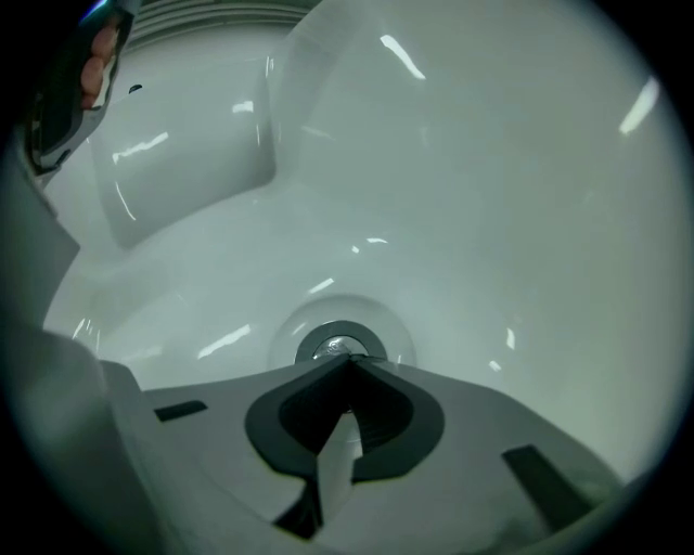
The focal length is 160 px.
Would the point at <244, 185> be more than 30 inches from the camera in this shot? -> No.
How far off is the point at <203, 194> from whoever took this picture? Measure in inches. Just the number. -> 13.5
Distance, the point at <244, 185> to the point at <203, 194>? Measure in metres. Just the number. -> 0.128
